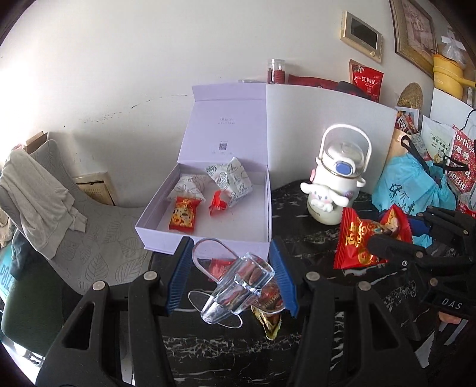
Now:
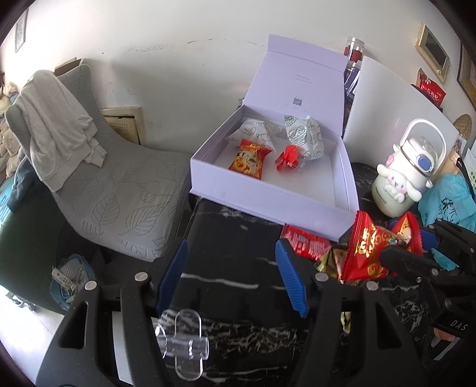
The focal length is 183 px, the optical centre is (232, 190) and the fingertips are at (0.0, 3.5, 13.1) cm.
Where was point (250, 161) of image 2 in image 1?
[183, 215]
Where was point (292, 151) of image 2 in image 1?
[218, 196]
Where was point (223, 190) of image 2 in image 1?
[164, 245]
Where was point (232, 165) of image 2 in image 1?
[171, 221]
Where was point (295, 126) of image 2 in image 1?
[217, 174]
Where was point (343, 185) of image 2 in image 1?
[266, 215]
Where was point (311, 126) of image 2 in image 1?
[232, 168]
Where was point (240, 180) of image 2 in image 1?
[173, 236]
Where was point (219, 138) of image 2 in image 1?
[158, 201]
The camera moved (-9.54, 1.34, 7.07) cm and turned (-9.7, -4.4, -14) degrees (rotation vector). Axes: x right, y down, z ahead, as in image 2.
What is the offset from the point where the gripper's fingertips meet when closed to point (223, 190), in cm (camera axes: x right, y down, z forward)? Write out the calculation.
In image 1: (164, 245)
Lens distortion: too large to triangulate
Estimated depth ≈ 23.0 cm
Right of the camera = (x - centre x) * depth / focal length = (223 - 232) * 23.0 / 183 = -1.1 cm
Down from the camera = (y - centre y) * depth / focal length = (190 - 190) * 23.0 / 183 = 0.0 cm
Offset = (right, down, depth) - fingertips = (-1.1, 0.0, 23.0) - (0.0, 3.5, 13.1) = (-1.1, -3.5, 9.9) cm
Is that point where the fingertips would close? no
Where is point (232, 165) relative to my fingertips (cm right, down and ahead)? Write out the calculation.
In image 1: (171, 221)
Lens distortion: too large to triangulate
Estimated depth ≈ 27.5 cm
Right of the camera = (x - centre x) * depth / focal length = (232 - 232) * 27.5 / 183 = 0.0 cm
Down from the camera = (y - centre y) * depth / focal length = (165 - 190) * 27.5 / 183 = -3.8 cm
Offset = (right, down, depth) - fingertips = (0.0, -3.8, 27.5) - (0.0, 3.5, 13.1) = (0.0, -7.3, 14.4) cm
Is that point where the fingertips would close? no
